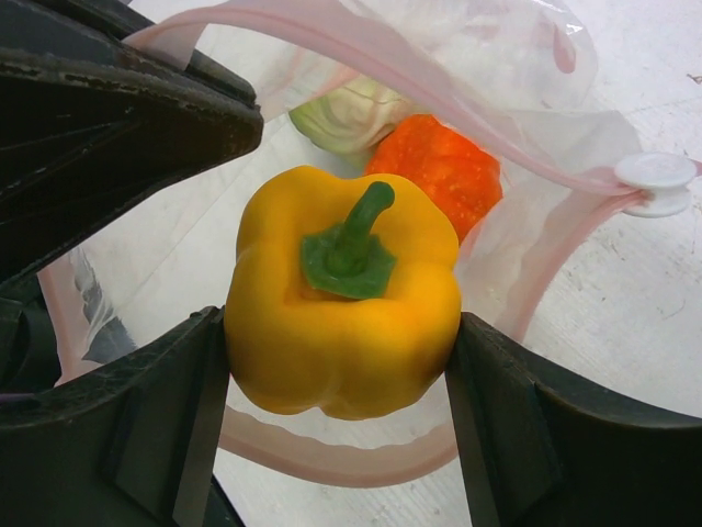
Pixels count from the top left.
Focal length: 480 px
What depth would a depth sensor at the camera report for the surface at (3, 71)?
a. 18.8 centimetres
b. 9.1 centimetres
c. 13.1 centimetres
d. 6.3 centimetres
d
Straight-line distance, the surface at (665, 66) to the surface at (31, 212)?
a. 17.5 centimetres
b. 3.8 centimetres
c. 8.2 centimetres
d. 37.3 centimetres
d
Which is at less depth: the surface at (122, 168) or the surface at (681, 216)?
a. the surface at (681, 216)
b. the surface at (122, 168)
b
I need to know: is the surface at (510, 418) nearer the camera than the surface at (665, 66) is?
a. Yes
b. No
a
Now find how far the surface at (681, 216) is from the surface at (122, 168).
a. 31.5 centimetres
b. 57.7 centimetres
a
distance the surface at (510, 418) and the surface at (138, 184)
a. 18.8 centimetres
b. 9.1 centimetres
b
